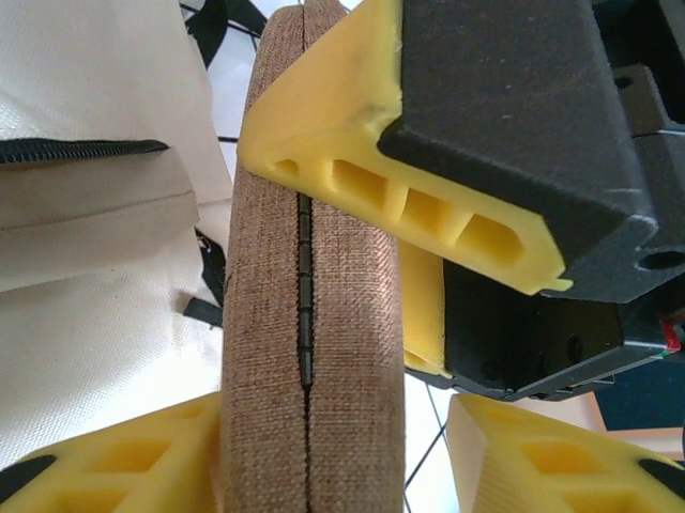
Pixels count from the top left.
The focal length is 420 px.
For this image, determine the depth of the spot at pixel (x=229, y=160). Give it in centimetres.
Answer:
29 centimetres
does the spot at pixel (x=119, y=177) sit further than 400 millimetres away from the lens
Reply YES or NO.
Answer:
NO
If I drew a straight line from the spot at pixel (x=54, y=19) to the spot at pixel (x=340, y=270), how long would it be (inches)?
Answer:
6 inches
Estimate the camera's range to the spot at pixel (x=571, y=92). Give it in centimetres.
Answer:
6 centimetres
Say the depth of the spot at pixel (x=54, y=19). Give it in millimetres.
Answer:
159 millimetres
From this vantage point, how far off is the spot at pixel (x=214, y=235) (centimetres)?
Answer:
22 centimetres
